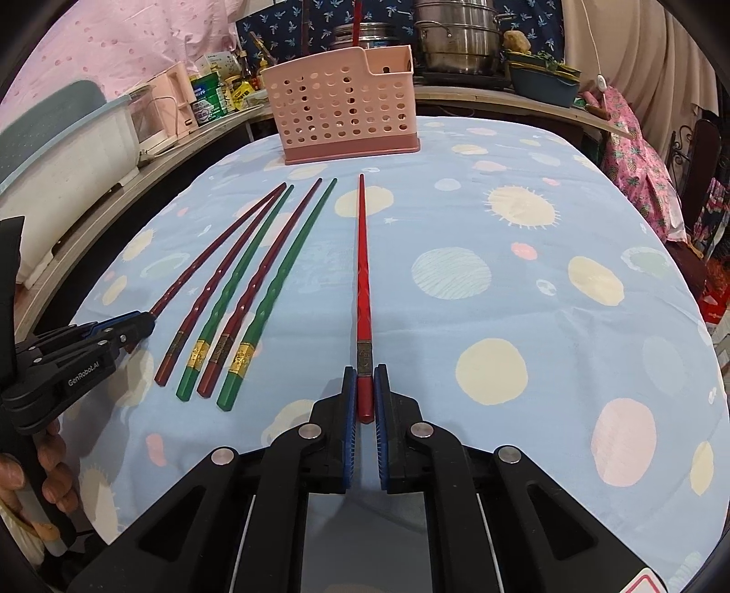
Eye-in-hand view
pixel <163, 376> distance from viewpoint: 14 cm
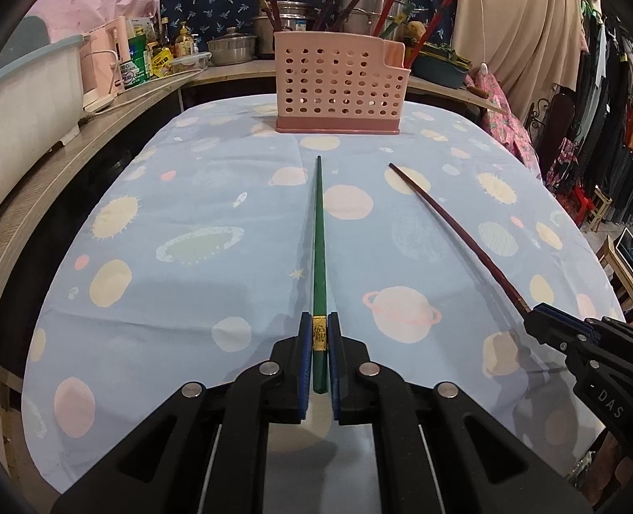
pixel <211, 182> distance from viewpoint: 24 cm
